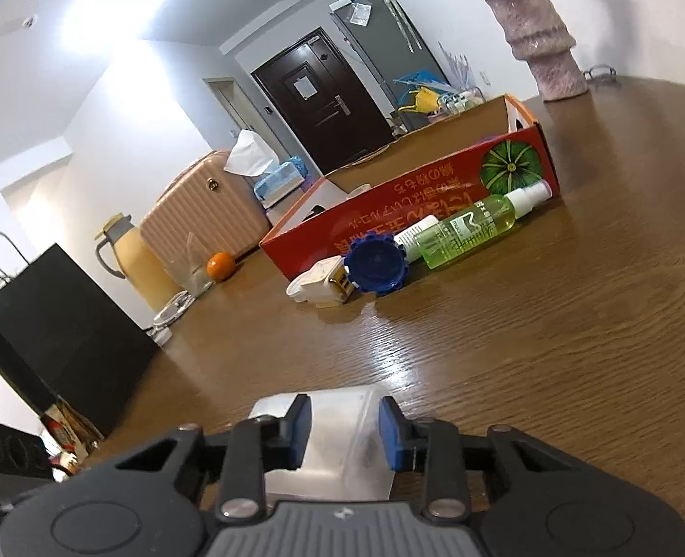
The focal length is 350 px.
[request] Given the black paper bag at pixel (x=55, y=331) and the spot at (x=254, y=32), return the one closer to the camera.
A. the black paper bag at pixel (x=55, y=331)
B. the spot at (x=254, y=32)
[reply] A.
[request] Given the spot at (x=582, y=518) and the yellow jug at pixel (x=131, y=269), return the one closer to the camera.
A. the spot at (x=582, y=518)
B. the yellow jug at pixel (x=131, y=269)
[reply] A.
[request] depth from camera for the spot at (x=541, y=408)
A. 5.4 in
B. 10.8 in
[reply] A.
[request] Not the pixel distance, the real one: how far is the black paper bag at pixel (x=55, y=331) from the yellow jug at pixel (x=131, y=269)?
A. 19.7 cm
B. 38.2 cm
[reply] B.
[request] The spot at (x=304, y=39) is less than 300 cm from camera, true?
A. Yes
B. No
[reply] B.
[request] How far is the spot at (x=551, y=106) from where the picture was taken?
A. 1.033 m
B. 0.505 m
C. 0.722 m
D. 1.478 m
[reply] B.
